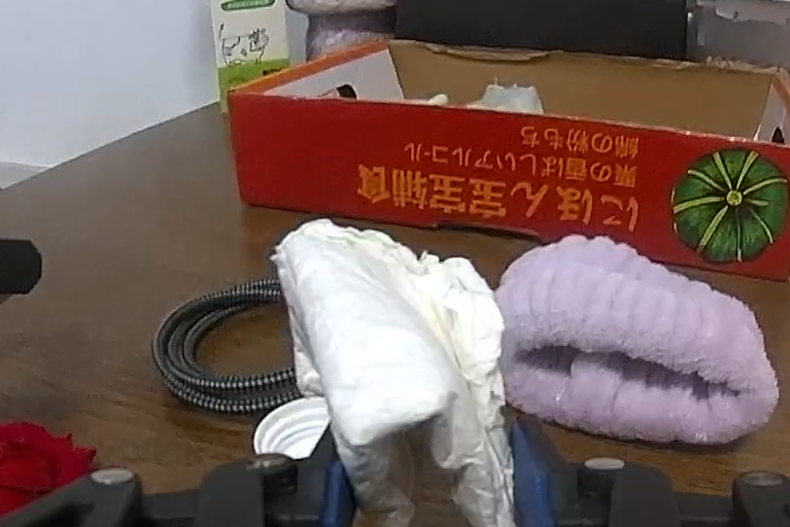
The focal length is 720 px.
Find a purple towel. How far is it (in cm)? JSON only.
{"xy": [616, 346], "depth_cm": 21.9}
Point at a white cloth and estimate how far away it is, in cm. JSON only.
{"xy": [395, 333], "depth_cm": 12.2}
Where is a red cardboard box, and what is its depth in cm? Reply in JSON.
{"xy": [686, 161], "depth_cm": 33.0}
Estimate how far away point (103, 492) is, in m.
0.08
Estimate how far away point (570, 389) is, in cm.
23.1
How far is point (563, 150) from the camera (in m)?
0.35
